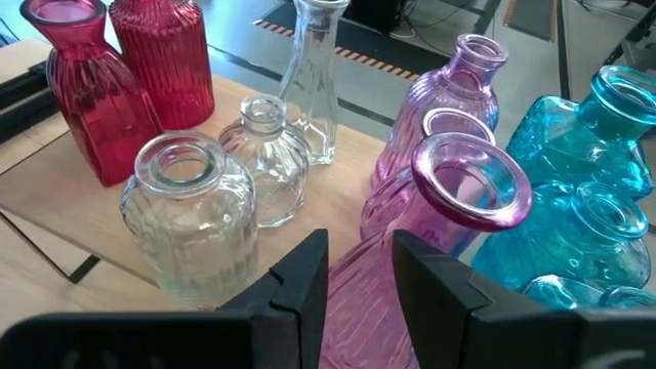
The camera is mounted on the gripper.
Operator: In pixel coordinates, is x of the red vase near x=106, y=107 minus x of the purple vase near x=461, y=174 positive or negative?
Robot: Negative.
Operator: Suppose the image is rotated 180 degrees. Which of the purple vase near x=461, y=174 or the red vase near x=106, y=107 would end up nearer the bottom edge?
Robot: The red vase.
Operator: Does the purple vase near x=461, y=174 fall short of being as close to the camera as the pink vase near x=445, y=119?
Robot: No.
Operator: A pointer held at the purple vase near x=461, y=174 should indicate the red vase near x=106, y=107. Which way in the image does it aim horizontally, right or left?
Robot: Left.
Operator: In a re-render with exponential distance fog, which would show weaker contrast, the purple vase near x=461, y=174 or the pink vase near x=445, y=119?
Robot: The pink vase.
